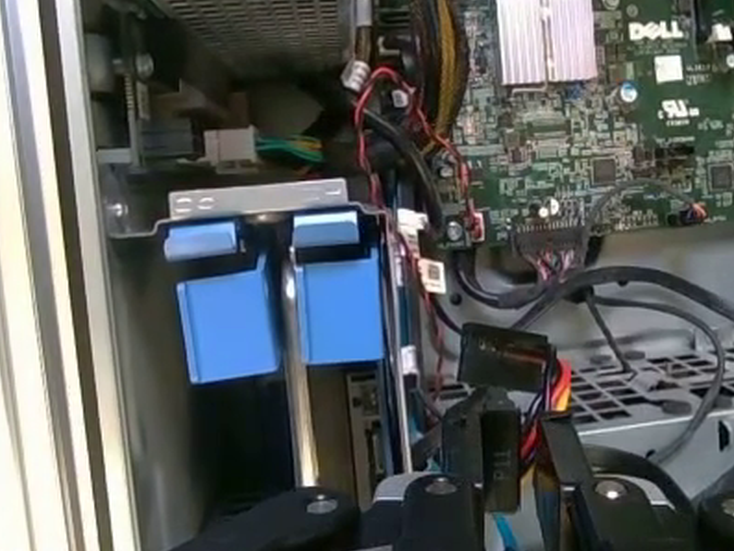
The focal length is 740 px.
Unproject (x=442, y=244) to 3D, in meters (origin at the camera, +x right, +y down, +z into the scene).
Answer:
(0.034, -0.014, 0.325)

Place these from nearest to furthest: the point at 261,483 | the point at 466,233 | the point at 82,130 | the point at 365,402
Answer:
the point at 82,130, the point at 365,402, the point at 261,483, the point at 466,233

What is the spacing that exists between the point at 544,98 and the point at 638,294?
0.105 m

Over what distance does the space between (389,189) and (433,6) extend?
7.0cm

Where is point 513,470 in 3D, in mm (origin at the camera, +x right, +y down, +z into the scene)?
(31, 40, 153)

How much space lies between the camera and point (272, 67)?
0.294m

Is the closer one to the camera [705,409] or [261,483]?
[705,409]

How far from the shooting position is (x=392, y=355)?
200mm

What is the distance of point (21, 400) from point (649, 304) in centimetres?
28.9

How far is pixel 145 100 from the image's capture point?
204 mm

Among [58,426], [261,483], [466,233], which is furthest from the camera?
[58,426]

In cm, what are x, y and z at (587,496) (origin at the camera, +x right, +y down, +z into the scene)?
(3.2, 3.2, 10.7)

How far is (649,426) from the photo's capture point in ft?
0.843

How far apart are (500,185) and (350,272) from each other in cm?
15.3

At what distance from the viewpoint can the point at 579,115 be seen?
1.054 feet

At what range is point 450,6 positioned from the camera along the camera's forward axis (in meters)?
0.251

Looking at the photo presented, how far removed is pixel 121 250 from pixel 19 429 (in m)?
0.199

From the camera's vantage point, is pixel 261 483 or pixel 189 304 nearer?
pixel 189 304

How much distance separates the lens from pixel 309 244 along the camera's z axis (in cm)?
18.5

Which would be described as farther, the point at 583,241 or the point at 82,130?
the point at 583,241

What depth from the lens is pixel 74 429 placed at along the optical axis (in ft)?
1.138

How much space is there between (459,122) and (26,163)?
0.623 feet

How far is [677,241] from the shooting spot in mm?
341
